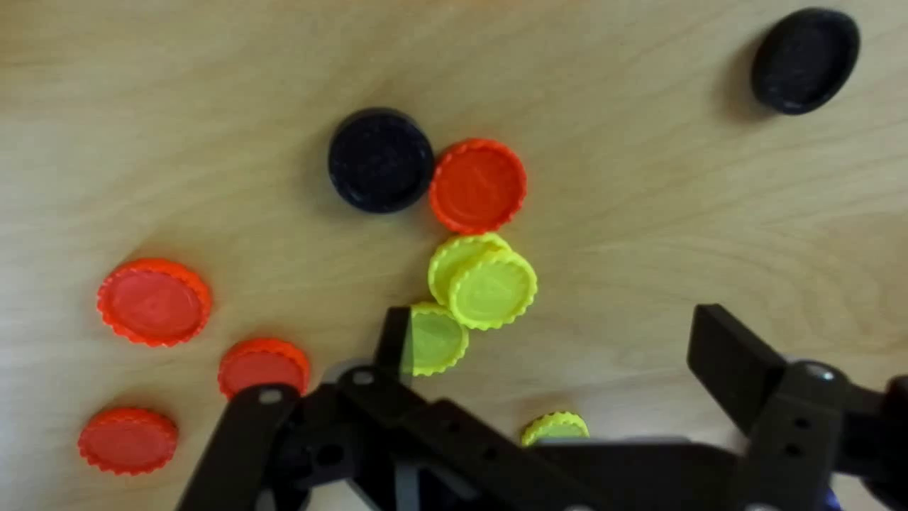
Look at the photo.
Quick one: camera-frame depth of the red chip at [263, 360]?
The distance from the camera to the red chip at [263, 360] is 19.1 cm.

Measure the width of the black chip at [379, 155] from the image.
Width-wise, the black chip at [379, 155] comes in at 3.1 cm.

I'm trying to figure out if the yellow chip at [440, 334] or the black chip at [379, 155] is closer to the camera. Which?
Of the yellow chip at [440, 334] and the black chip at [379, 155], the lower depth value goes to the black chip.

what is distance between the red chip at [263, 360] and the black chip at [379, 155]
A straight line from the red chip at [263, 360] to the black chip at [379, 155] would be 9.0 cm long.

